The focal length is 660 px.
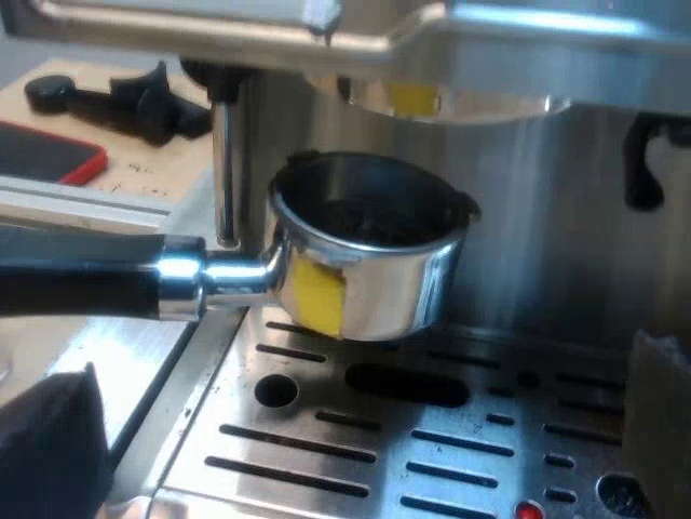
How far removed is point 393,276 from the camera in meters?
0.197

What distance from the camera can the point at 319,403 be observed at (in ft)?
0.957

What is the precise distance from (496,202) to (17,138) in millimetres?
437

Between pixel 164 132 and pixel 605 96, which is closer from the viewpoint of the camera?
pixel 605 96

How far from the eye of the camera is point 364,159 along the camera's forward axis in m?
0.243

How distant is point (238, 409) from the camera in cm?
28.7

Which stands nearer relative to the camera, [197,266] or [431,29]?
[431,29]

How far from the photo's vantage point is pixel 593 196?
0.915ft

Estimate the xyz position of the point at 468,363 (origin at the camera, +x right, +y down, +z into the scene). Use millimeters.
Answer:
(53, 44, 312)

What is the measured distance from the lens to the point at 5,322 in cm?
40.4

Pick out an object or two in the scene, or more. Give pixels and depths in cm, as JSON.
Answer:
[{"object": "metal holder", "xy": [367, 265], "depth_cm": 19.4}, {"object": "steam wand", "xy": [224, 162], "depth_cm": 29.2}, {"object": "slotted drip tray", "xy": [432, 443], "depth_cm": 27.7}]

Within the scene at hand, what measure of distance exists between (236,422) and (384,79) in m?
0.183

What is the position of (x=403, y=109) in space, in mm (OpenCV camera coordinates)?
(12, -41, 168)

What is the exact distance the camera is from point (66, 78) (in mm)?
611

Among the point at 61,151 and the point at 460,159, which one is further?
the point at 61,151

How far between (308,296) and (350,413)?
9.7 centimetres

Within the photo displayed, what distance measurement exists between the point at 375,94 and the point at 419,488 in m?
0.162

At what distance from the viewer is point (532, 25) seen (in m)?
0.131
